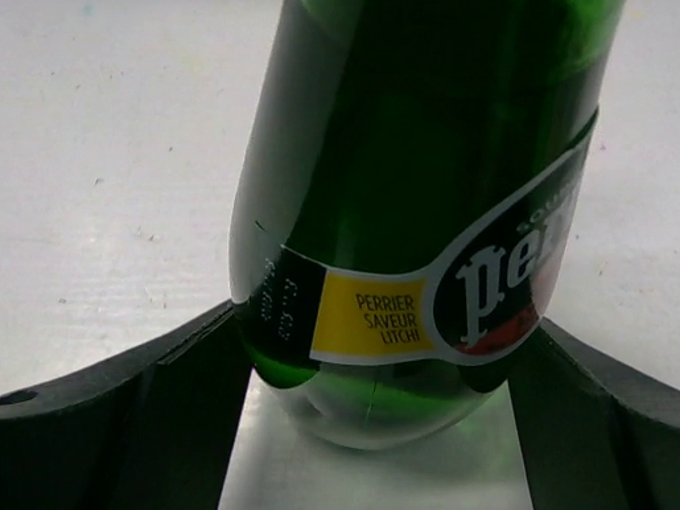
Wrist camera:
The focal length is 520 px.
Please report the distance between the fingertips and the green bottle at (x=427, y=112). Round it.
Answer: roughly 0.09 meters
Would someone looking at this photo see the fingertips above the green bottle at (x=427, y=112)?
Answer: no
